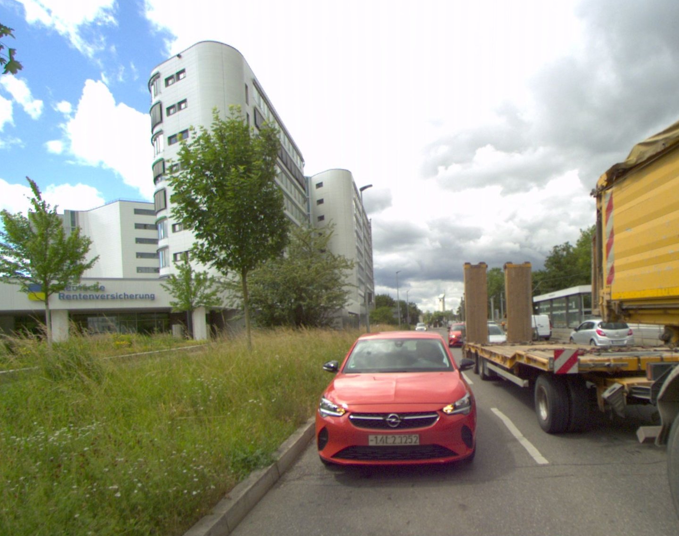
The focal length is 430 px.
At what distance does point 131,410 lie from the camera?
19.7 ft

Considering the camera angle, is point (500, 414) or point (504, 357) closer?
point (500, 414)

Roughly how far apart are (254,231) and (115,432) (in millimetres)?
8304

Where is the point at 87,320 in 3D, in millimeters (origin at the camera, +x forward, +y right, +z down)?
(49161, -24953, 5724)

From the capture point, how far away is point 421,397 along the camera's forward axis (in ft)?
13.9

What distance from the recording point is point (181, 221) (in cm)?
1206

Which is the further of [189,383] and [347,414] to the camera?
[189,383]

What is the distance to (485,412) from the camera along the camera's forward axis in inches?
281

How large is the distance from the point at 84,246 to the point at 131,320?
28.6 meters

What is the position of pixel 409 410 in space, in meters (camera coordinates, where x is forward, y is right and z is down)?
(3.99, 0.71, 1.38)

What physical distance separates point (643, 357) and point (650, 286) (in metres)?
4.33

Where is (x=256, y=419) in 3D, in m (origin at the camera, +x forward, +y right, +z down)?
(5.61, -1.01, 1.96)

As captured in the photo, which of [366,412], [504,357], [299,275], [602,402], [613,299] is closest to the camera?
[613,299]

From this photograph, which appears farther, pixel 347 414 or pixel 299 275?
pixel 299 275

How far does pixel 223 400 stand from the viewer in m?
6.57

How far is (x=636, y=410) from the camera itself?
12.9 feet

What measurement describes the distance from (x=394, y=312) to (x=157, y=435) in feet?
155

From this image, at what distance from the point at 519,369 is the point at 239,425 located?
13.5ft

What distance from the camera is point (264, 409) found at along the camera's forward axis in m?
6.61

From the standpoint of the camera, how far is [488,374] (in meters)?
9.17

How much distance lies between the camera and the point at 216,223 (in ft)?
37.7

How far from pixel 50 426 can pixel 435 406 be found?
4638 millimetres

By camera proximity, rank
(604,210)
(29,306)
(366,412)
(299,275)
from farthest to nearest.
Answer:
1. (29,306)
2. (299,275)
3. (366,412)
4. (604,210)
